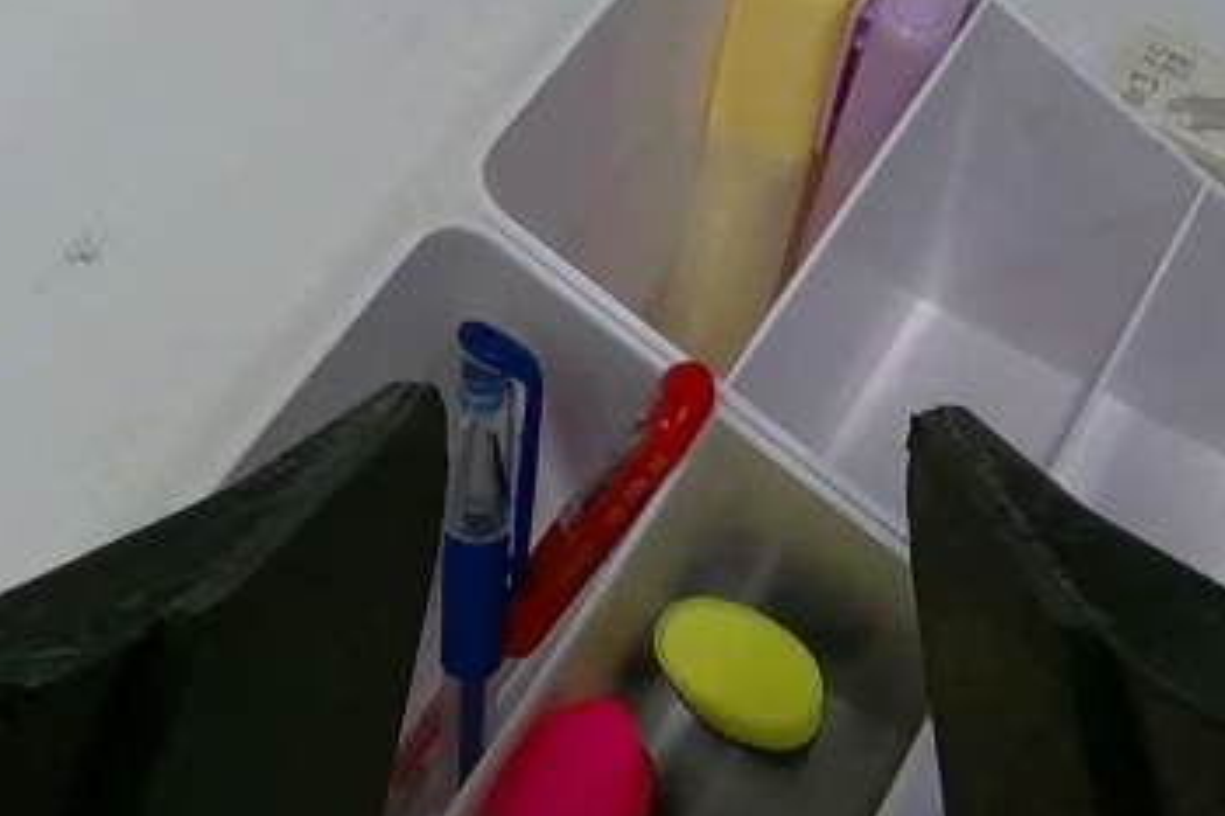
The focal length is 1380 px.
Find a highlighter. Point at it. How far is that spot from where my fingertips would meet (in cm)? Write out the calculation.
Where the fingertips would meet: at (668, 433), depth ≈ 14.9 cm
Highlighter: at (789, 5), depth ≈ 25.7 cm
Forward = object depth - fingertip depth = 25.7 - 14.9 = 10.8 cm
Right of the fingertips ≈ 1.8 cm
Down from the fingertips ≈ -6.8 cm
Total distance = √(forward² + right² + down²) = √(10.8² + 1.8² + (-6.8)²) = 12.9 cm
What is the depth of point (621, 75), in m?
0.237
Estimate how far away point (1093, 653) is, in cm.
8.0
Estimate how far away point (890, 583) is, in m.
0.224
